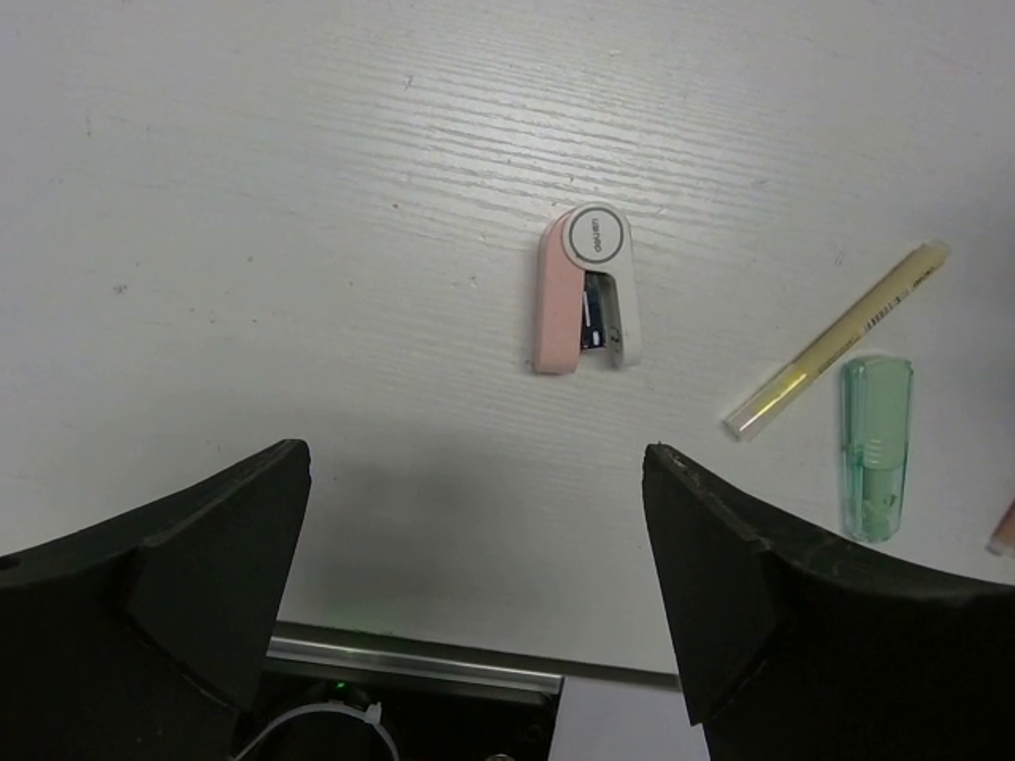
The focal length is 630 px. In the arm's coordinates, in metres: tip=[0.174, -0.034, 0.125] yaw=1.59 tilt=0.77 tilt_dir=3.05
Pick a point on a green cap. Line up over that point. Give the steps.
Green cap: pixel (876, 381)
Spot straight below the gripper: (457, 392)
Error right in the image ≈ 0.180 m
Error up in the image ≈ 0.005 m
Image right, in the arm's axes = (cos(yaw), sin(yaw)) = (cos(1.59), sin(1.59)) = (-0.019, 1.000)
Image up, in the arm's axes = (-sin(yaw), cos(yaw)) = (-1.000, -0.019)
Move = error right × image right + error up × image up = 0.180 × (-0.019, 1.000) + 0.005 × (-1.000, -0.019) = (-0.008, 0.180) m
Target = tip + move = (0.174, -0.034) + (-0.008, 0.180) = (0.166, 0.146) m
Length of the move = √((-0.008)² + 0.180²) = 0.180 m
Lined up to begin with (within 0.02 m)? 0.180 ≥ 0.02, so no
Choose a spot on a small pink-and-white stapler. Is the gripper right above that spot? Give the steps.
Small pink-and-white stapler: pixel (587, 302)
Spot straight below the gripper: (457, 392)
Error right in the image ≈ 0.051 m
Error up in the image ≈ 0.038 m
Image right, in the arm's axes = (cos(yaw), sin(yaw)) = (cos(1.59), sin(1.59)) = (-0.019, 1.000)
Image up, in the arm's axes = (-sin(yaw), cos(yaw)) = (-1.000, -0.019)
Move = error right × image right + error up × image up = 0.051 × (-0.019, 1.000) + 0.038 × (-1.000, -0.019) = (-0.039, 0.050) m
Target = tip + move = (0.174, -0.034) + (-0.039, 0.050) = (0.135, 0.016) m
Length of the move = √((-0.039)² + 0.050²) = 0.063 m
Lined up (within 0.02 m)? 0.063 ≥ 0.02, so no
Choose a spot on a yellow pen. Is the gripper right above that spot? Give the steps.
Yellow pen: pixel (928, 257)
Spot straight below the gripper: (457, 392)
Error right in the image ≈ 0.201 m
Error up in the image ≈ 0.058 m
Image right, in the arm's axes = (cos(yaw), sin(yaw)) = (cos(1.59), sin(1.59)) = (-0.019, 1.000)
Image up, in the arm's axes = (-sin(yaw), cos(yaw)) = (-1.000, -0.019)
Move = error right × image right + error up × image up = 0.201 × (-0.019, 1.000) + 0.058 × (-1.000, -0.019) = (-0.062, 0.200) m
Target = tip + move = (0.174, -0.034) + (-0.062, 0.200) = (0.112, 0.166) m
Length of the move = √((-0.062)² + 0.200²) = 0.209 m
Lined up (within 0.02 m)? 0.209 ≥ 0.02, so no
